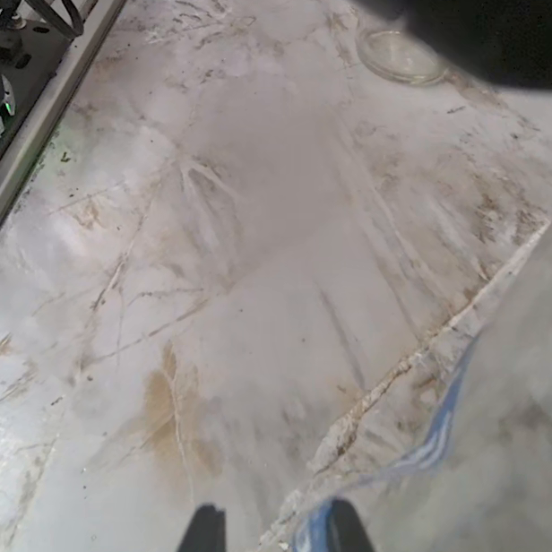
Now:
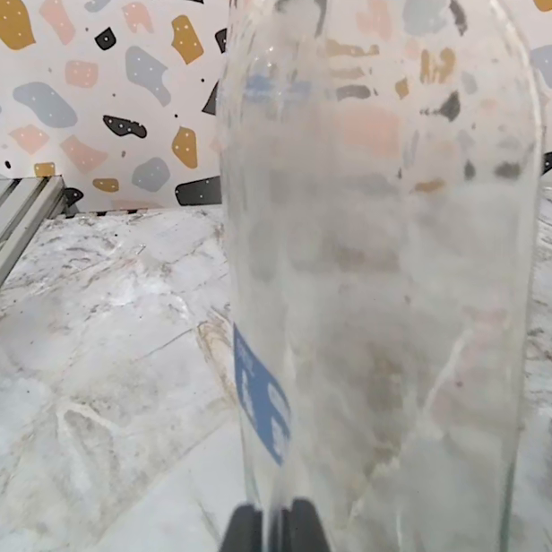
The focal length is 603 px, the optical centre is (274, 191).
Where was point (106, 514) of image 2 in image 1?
[233, 271]
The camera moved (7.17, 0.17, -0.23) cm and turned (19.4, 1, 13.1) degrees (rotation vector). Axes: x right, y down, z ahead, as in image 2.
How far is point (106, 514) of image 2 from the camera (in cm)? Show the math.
Same point in image 1: (233, 271)
Lens distortion: small, but non-square pixels can throw off triangulation
Depth by eye ≈ 27.5 cm
